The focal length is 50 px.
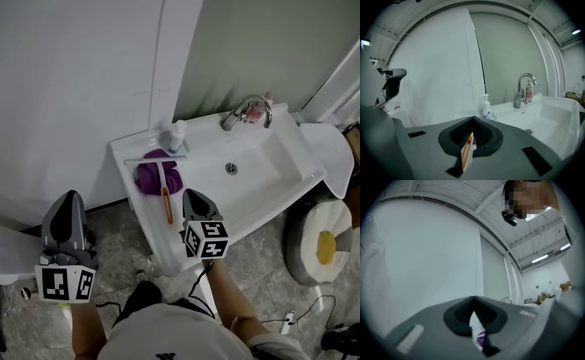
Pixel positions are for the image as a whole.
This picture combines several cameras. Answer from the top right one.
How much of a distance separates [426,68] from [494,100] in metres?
0.777

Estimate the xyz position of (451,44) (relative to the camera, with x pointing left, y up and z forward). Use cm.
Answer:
(20.3, 41.9, 37.6)

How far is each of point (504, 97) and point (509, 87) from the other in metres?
0.133

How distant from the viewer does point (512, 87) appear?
539 millimetres

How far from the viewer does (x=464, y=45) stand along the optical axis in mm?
374

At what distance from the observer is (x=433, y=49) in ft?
1.252

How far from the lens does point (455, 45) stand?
0.376 meters

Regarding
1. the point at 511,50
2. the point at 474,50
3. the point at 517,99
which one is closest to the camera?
the point at 517,99

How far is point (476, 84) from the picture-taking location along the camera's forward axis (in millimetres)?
394

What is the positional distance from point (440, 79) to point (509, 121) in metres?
0.577

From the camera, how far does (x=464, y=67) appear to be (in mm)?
389

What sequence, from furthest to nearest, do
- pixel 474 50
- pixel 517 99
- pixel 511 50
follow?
1. pixel 511 50
2. pixel 474 50
3. pixel 517 99

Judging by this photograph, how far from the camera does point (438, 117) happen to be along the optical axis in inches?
16.49

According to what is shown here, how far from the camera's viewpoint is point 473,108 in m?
0.405

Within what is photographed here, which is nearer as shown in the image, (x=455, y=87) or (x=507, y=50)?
(x=455, y=87)

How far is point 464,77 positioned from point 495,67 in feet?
1.243

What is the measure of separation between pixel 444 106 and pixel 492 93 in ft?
1.581

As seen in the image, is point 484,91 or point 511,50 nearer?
point 484,91

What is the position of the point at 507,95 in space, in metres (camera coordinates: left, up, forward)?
(-0.392, -0.068, 0.535)

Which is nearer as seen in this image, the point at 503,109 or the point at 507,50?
the point at 503,109

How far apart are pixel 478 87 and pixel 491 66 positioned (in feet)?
1.069

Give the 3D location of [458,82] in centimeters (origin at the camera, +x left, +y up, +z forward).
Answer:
(10.8, 5.4, 39.7)

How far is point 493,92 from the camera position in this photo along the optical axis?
54.0 centimetres
